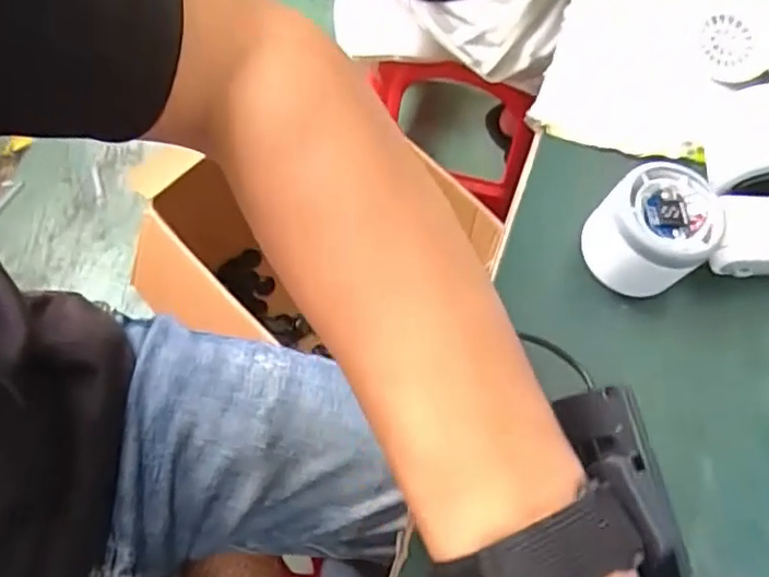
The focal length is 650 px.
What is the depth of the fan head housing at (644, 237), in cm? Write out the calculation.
Endpoints: (589, 270), (707, 182)
True size ≈ 8.0 cm
Size in the image = sqrt((707 - 589)^2 + (270 - 182)^2) = 147 px
Depth = focal length * true size / size in the image = 650 * 8.0 / 147 = 35.4 cm
